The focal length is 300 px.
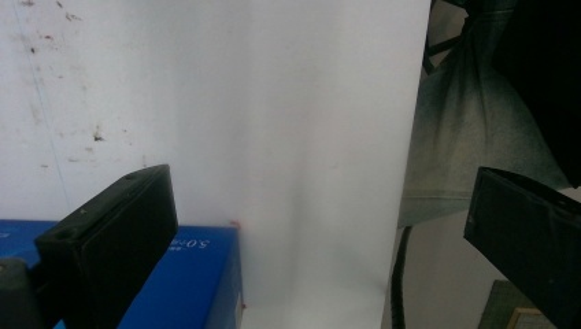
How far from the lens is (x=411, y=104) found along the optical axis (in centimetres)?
23.2

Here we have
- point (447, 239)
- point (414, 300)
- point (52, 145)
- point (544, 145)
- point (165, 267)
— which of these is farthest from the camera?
point (414, 300)

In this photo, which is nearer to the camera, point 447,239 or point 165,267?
point 165,267

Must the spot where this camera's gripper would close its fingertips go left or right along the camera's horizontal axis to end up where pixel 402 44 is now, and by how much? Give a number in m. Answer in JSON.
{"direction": "right", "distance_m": 0.072}

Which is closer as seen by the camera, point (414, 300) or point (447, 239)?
point (447, 239)

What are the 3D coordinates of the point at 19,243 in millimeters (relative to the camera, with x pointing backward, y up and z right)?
(-238, -63, -218)

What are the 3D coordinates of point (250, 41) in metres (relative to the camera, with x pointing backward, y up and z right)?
(-0.218, 0.091, -0.030)

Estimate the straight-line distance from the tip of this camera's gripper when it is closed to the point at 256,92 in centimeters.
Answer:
13.8

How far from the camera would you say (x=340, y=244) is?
0.898ft

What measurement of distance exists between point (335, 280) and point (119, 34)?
0.907 ft

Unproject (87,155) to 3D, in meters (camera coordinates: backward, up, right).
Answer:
(-0.249, 0.008, -0.172)

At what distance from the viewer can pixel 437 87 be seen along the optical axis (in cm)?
38.7

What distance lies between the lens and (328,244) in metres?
0.274

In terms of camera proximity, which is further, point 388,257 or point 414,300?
point 414,300

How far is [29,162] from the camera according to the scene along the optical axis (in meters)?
0.252

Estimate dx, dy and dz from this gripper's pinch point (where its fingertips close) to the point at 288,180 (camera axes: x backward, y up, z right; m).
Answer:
(-0.140, -0.006, -0.012)

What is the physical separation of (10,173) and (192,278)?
19.5 centimetres

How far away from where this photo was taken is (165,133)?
0.794 feet

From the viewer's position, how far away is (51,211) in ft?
0.877

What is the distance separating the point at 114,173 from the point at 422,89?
380 millimetres

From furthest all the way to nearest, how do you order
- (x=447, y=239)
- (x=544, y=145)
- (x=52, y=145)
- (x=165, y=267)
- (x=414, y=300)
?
1. (x=414, y=300)
2. (x=447, y=239)
3. (x=544, y=145)
4. (x=52, y=145)
5. (x=165, y=267)

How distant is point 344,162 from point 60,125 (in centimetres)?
23.5

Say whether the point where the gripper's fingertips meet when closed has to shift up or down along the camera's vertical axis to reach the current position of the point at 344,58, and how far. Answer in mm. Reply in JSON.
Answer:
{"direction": "up", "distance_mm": 87}

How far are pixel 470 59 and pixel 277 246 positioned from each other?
0.323 metres

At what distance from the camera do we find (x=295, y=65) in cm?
22.3

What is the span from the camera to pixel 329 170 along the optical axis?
0.250 meters

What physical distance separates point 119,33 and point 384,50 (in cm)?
19.6
